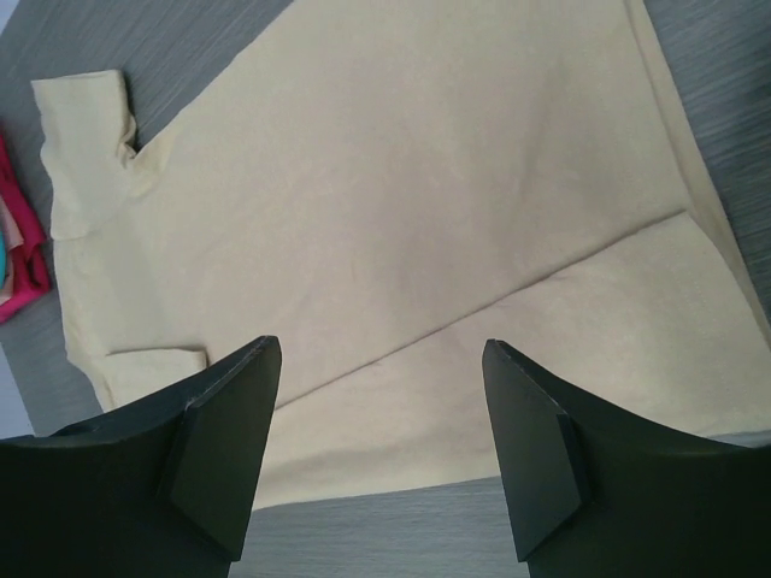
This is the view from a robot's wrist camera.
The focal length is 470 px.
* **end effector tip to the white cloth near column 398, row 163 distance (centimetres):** 18.4
